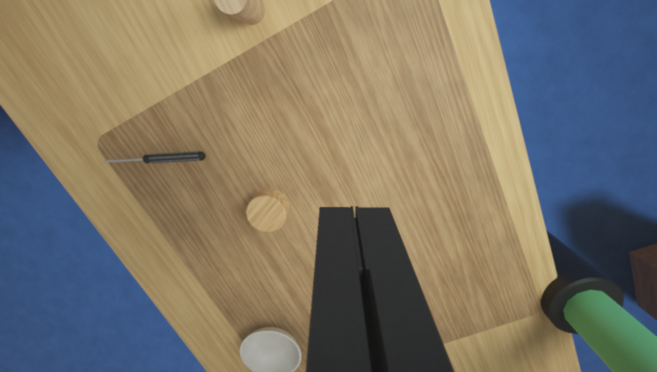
Should the hand be moved left or right to match up with the cylinder at (243,10)? Tell me briefly.
=> My answer: left.
Should the hand be moved left or right to match up with the cylinder at (267,210)? Tell me briefly.
=> My answer: left.
Should the hand be moved left or right to match up with pixel (59,87)? Tell me briefly.
=> My answer: left.
Should the hand be moved left or right to match up with the screwdriver? Tell me briefly.
=> My answer: left.
Should the hand be moved left or right to match up with the bowl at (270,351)? Tell me briefly.
=> My answer: left.
Should the hand be moved left or right to match up with pixel (12,59)? Tell me briefly.
=> My answer: left.
gripper to pixel (238,56): go left or go right? Tell me briefly.
=> From what I can see, left.
